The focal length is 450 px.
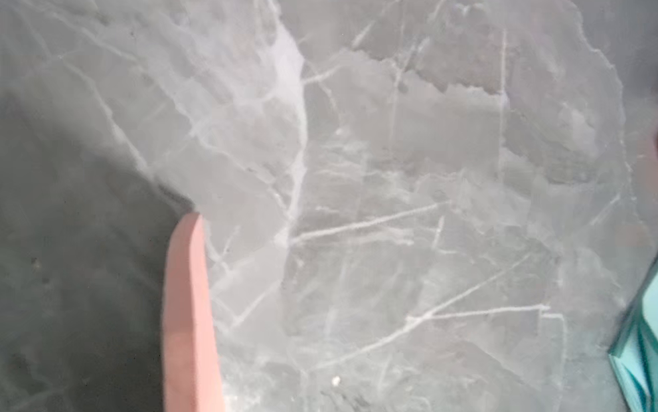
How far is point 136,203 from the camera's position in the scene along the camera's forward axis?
0.092 metres

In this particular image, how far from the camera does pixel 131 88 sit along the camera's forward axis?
0.088m

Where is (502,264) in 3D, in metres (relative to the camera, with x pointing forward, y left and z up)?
(0.205, -0.063, -0.021)

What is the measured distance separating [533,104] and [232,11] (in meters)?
0.141

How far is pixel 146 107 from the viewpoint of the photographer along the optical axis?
91mm

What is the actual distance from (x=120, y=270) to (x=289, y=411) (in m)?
0.068

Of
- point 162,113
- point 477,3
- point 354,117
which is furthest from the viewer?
point 477,3

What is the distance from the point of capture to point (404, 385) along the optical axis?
0.170 m

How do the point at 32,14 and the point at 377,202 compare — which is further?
the point at 377,202

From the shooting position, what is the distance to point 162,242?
0.097 meters

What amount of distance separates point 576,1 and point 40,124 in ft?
0.709

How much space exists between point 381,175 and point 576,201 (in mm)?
129

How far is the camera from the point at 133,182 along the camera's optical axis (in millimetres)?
91

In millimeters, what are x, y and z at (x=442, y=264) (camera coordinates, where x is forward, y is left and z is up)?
(177, -36, -19)

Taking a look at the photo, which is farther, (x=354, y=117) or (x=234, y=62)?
(x=354, y=117)

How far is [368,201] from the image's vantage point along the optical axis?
0.146m

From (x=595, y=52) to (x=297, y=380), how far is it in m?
0.191

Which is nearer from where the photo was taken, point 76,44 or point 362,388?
point 76,44

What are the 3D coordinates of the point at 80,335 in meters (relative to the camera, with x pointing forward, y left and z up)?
(0.086, 0.053, -0.027)

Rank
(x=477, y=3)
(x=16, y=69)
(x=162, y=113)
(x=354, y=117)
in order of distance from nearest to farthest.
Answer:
(x=16, y=69)
(x=162, y=113)
(x=354, y=117)
(x=477, y=3)

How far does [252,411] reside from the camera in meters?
0.123

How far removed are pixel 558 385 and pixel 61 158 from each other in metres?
0.248

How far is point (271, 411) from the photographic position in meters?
0.128
